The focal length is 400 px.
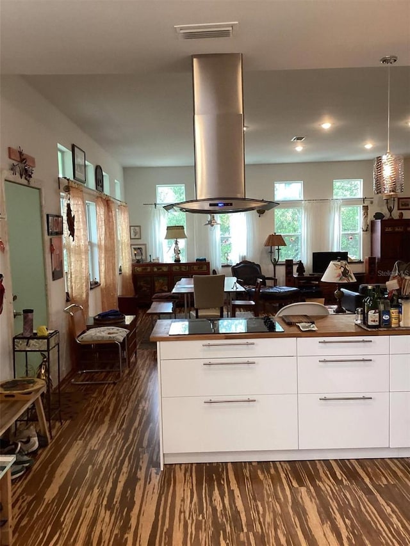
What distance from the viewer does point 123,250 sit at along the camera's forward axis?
7.39 metres

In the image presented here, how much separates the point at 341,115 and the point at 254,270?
12.3 feet

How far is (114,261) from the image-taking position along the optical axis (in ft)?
20.9

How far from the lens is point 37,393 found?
2.64m

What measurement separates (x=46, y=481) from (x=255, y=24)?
2.94 meters

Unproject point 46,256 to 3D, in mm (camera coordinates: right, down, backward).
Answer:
(-1528, -161, -3842)

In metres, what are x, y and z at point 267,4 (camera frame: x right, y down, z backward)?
(0.32, -1.39, -2.06)

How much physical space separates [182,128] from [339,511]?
4.77 metres

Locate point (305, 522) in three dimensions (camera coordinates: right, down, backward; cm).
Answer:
(51, 126, -201)

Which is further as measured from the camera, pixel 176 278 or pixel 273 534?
pixel 176 278

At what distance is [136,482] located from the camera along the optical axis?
7.75 feet

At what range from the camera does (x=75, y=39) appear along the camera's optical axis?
2.37m

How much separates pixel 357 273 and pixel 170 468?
7.12 metres

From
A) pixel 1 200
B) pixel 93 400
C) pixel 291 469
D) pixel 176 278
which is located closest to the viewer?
pixel 291 469

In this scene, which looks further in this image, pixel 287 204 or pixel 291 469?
pixel 287 204

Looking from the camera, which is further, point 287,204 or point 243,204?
point 287,204

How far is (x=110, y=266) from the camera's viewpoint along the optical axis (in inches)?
242

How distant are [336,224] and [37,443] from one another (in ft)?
24.2

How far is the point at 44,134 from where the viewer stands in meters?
3.94

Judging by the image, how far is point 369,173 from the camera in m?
8.47

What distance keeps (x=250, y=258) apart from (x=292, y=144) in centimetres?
269

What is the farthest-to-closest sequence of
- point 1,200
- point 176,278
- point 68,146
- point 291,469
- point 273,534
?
point 176,278
point 68,146
point 1,200
point 291,469
point 273,534

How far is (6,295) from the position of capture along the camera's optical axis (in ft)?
9.87
